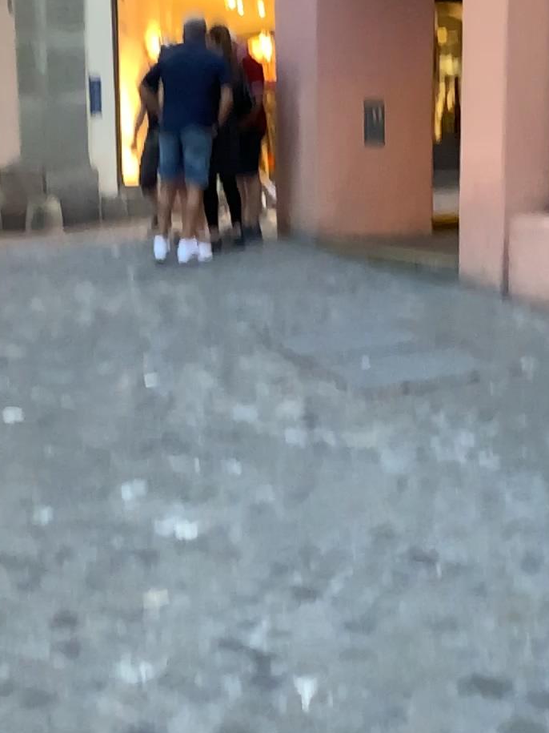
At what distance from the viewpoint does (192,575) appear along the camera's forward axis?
345cm

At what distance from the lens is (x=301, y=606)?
3192mm

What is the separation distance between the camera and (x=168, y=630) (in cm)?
310

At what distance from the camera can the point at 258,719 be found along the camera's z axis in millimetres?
2618

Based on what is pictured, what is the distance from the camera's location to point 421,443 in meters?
4.61

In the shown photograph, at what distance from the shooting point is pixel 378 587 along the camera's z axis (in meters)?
3.26
